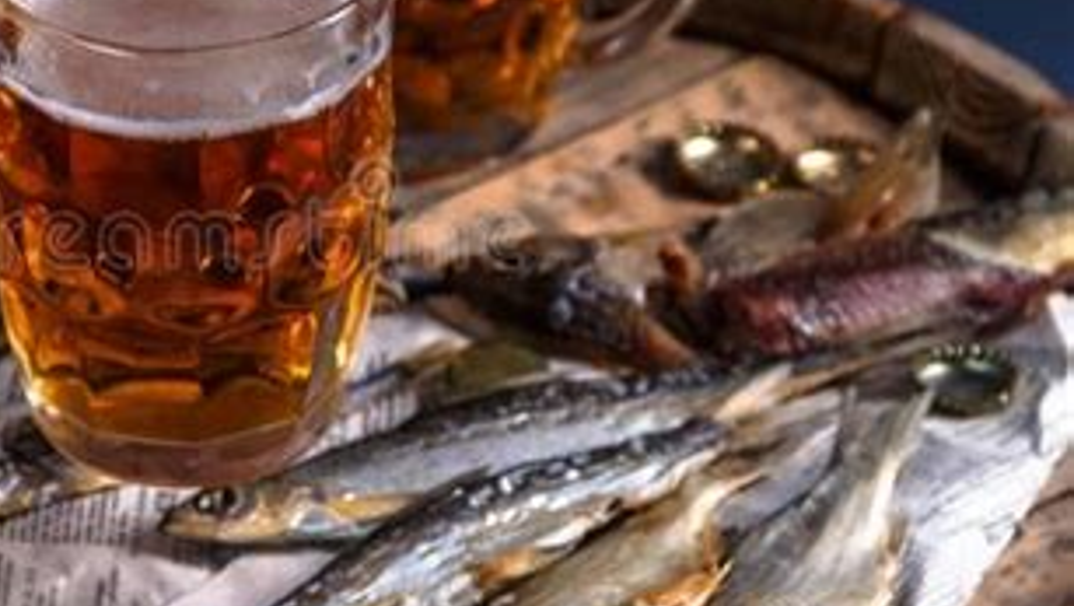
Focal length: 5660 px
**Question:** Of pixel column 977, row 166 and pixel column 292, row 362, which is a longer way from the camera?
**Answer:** Pixel column 977, row 166

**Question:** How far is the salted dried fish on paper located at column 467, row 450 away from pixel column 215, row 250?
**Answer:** Around 100 mm

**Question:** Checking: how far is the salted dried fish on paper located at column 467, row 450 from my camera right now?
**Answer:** Around 1189 mm

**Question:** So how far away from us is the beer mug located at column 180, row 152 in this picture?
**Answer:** Around 1107 mm

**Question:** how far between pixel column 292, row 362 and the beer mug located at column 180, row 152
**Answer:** Around 67 mm

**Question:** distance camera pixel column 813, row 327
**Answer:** Around 1225 mm

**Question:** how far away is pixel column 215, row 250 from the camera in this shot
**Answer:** Around 1116 mm

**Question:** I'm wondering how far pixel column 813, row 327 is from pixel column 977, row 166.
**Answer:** Around 120 mm

